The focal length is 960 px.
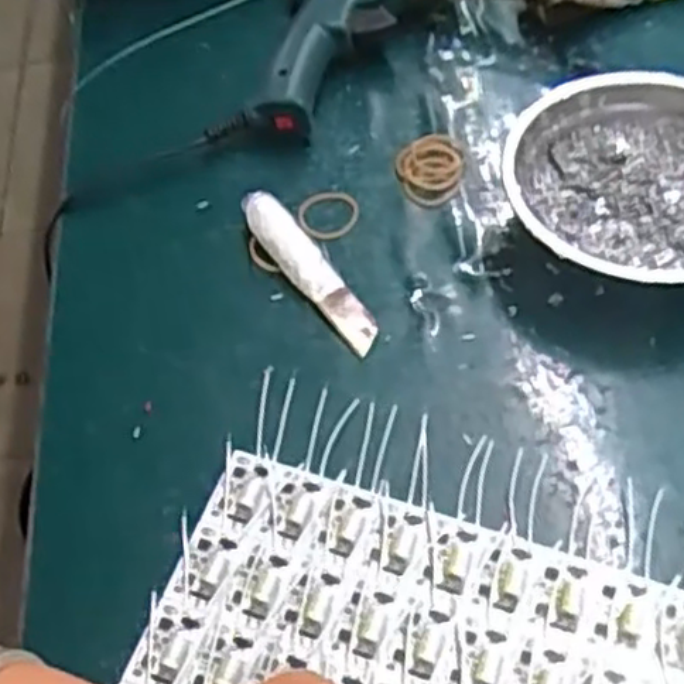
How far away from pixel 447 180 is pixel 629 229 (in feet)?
0.314

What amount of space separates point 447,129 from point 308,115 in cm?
7.4

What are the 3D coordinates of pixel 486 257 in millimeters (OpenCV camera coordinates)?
(70, -40, 470)

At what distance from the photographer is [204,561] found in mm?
391

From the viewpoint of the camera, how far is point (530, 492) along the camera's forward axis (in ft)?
1.292

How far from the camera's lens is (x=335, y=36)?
54.4 cm

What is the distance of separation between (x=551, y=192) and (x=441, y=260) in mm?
64

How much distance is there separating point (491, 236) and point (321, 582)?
0.195 meters

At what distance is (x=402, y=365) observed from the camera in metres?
0.438

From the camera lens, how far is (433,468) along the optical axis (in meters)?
0.404

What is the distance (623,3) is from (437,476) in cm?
29.1

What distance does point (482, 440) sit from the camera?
16.06 inches

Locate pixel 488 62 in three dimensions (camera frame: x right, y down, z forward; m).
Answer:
(0.085, -0.161, 0.564)

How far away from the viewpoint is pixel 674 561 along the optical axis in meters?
0.372

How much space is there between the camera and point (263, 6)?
0.584 meters

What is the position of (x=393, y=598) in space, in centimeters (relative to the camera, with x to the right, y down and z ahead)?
(2.0, 10.0, 37.3)

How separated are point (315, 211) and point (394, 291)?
0.215ft

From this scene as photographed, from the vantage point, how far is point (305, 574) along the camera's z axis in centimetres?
38.2
